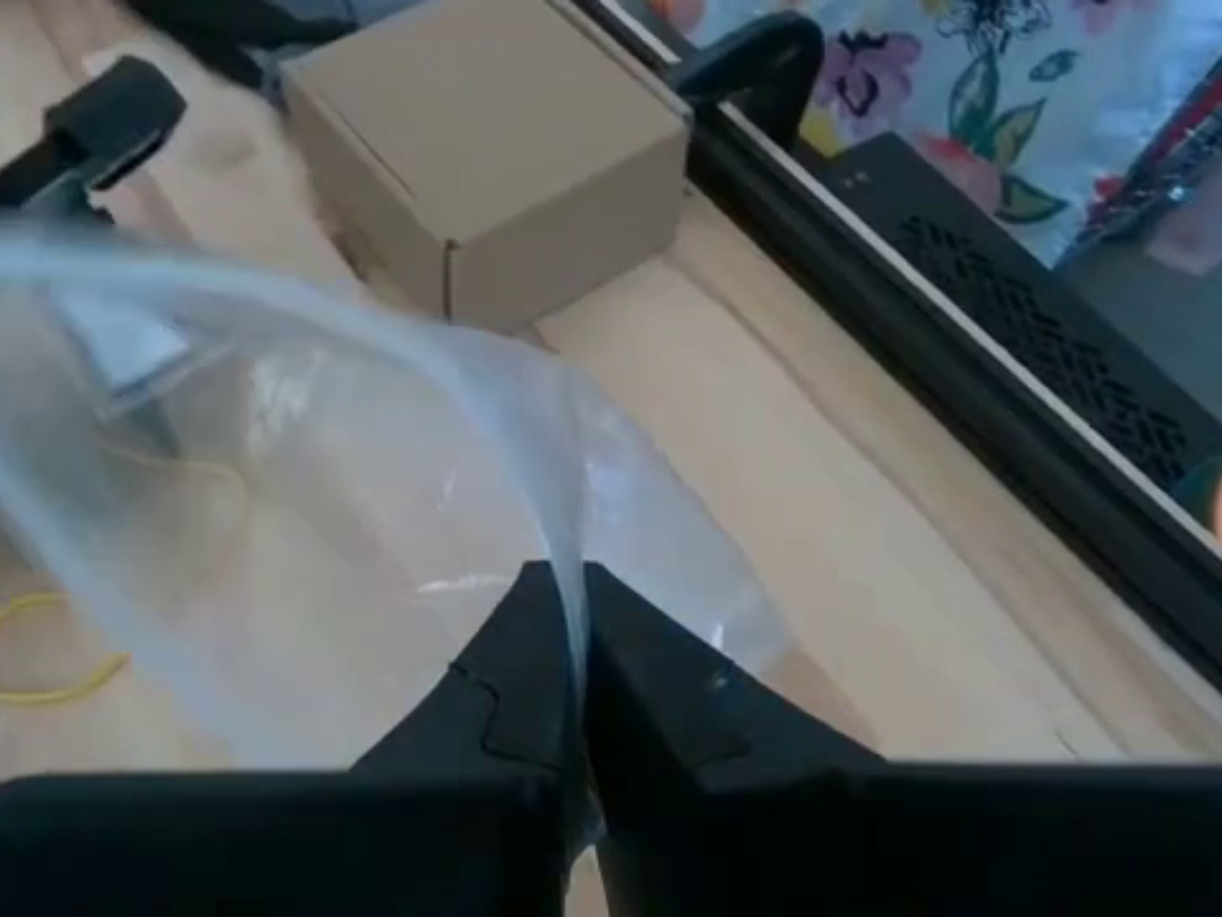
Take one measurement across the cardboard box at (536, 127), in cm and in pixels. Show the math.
Real span ≈ 12.1 cm
Edge pixels: (346, 223), (644, 74)
Span in the image = √((644 − 346)² + (223 − 74)²) = 333 px
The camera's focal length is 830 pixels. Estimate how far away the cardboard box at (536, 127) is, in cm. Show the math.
Depth = focal length × real span ÷ span in the image = 830 × 12.1 ÷ 333 = 30.2 cm
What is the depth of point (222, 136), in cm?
34.4
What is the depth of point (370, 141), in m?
0.274
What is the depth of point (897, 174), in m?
0.521
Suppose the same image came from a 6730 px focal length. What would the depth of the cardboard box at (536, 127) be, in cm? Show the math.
Depth = focal length × real span ÷ span in the image = 6730 × 12.1 ÷ 333 = 244.5 cm
